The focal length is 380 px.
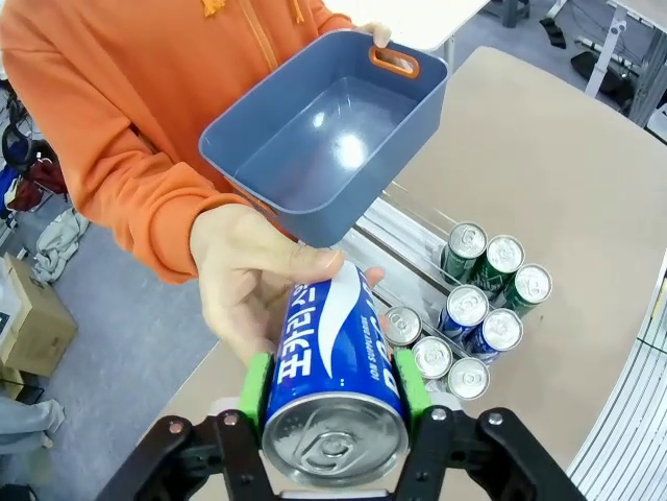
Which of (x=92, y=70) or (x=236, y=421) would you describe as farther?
(x=92, y=70)

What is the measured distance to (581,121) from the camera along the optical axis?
673 mm

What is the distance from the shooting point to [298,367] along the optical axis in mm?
120

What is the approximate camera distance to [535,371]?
513 millimetres

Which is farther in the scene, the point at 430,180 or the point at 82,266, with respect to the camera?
the point at 82,266

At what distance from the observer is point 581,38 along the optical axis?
1.946 m

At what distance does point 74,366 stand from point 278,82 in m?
1.944

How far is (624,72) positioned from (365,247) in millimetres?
2578

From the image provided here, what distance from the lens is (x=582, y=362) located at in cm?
50.1

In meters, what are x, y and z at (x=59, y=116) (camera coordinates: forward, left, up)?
(0.335, 0.324, 0.160)

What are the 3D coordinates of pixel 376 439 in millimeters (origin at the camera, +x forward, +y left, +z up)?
(112, -14, -61)

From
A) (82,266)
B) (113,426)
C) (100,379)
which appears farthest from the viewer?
(82,266)

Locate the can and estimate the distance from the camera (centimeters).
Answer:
(331, 360), 12.0 centimeters

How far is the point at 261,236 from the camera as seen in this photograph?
232mm

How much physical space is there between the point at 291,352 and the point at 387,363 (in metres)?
0.036

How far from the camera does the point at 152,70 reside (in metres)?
0.375

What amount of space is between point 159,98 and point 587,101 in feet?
2.876

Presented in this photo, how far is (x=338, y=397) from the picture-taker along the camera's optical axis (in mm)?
105
